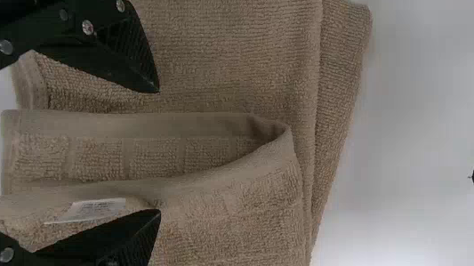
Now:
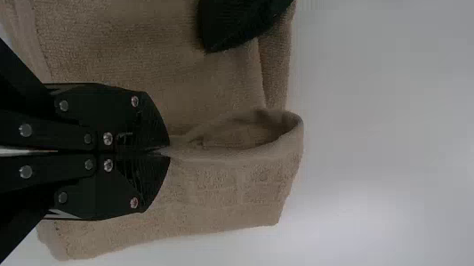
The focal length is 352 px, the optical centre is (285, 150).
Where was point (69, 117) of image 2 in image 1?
moved
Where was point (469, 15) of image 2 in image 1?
out of view
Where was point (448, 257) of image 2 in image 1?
out of view
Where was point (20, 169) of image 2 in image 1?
on the gripper
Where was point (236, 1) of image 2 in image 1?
moved
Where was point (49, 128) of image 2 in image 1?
on the gripper
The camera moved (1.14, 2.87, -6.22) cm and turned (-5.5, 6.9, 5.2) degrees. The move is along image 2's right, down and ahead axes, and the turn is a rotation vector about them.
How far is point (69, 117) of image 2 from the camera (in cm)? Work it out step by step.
Match in image 1: it moved, so can't triangulate
Depth ≈ 12.7 cm
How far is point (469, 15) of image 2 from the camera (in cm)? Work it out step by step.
Match in image 1: out of view, so can't triangulate
Depth ≈ 39.5 cm
